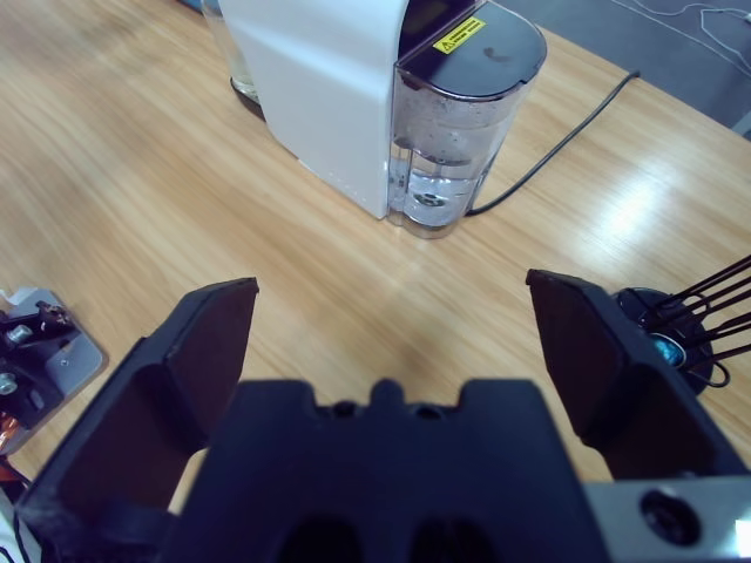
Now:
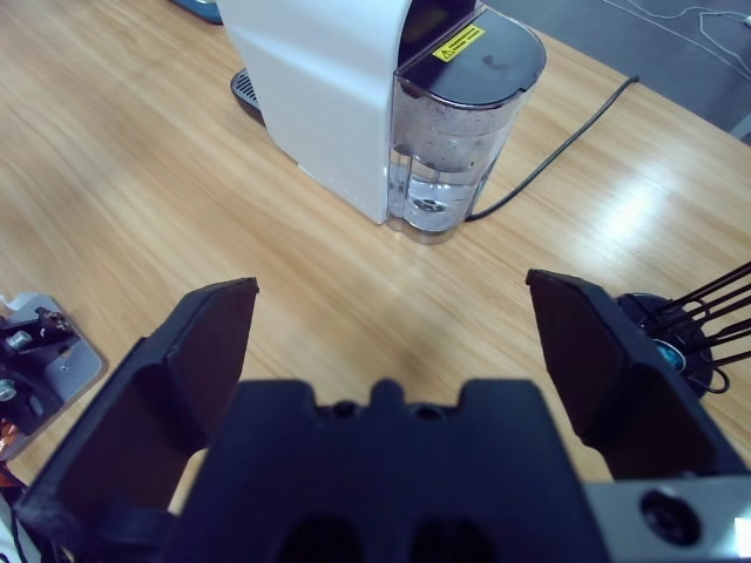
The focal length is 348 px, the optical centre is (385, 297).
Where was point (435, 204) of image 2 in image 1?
[436, 199]
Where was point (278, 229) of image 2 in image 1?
[278, 224]
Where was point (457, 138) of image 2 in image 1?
[457, 131]
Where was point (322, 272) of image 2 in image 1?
[322, 267]
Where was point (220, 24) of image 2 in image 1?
[220, 19]
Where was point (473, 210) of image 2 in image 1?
[473, 205]
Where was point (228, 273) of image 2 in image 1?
[229, 269]
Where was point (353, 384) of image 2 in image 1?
[356, 379]
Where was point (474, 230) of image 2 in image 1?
[475, 225]
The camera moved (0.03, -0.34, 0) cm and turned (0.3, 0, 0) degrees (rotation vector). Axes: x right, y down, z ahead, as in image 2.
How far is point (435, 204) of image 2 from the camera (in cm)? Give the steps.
Same point in image 1: (436, 199)
Lens distortion: small
Corrected for the turn = (436, 199) rotated by (-0.3, 0, 0) degrees = (436, 201)
Parallax in y = 201 - 204 = -3 px, too small to triangulate
Estimated depth ~ 30.9 cm
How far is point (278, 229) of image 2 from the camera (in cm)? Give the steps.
Same point in image 1: (278, 224)
Lens distortion: small
Corrected for the turn = (278, 224) rotated by (-0.3, 0, 0) degrees = (278, 226)
Parallax in y = 226 - 229 = -3 px, too small to triangulate
Estimated depth ~ 36.7 cm
